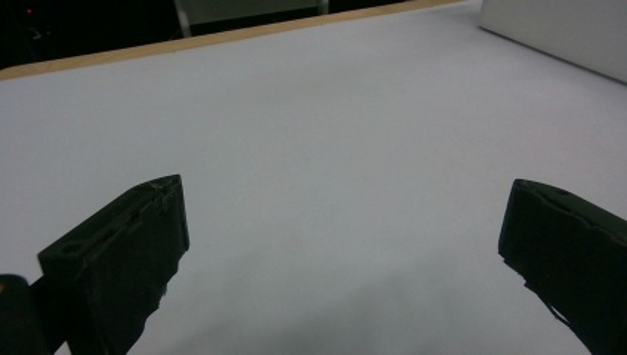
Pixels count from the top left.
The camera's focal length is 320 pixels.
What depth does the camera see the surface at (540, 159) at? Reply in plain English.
Close to 23.5 cm.
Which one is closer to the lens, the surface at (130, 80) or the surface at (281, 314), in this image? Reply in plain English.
The closer one is the surface at (281, 314).
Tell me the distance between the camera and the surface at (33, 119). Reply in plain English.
Maybe 26.8 cm.
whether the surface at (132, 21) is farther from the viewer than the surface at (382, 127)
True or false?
True.
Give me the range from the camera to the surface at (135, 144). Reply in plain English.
24.4 cm or so.
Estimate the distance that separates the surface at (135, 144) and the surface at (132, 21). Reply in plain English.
Roughly 153.7 cm.
